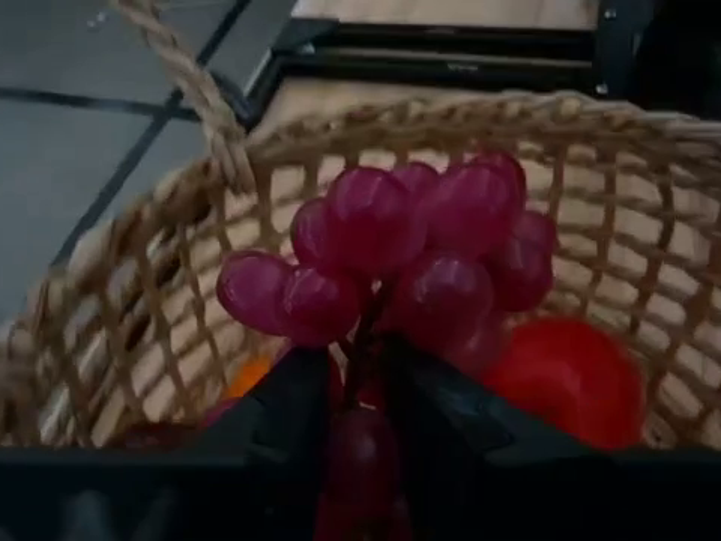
**How far from the camera would you say the spot at (x=24, y=239) is in meters? Digits only.**
1.79

**How far from the camera would you say the spot at (x=464, y=63) is in meters? Digits only.**
0.49

**How far from the camera would you say the spot at (x=386, y=92) is in meters? Digits only.**
0.50

**How far from the camera would you say the spot at (x=113, y=36) is in meters? Digits only.**
2.52

**How far from the camera would you say the spot at (x=32, y=39) is in meters? Digits only.**
2.61

**How far from the camera would you say the spot at (x=347, y=502) is in meters? Digits only.**
0.09

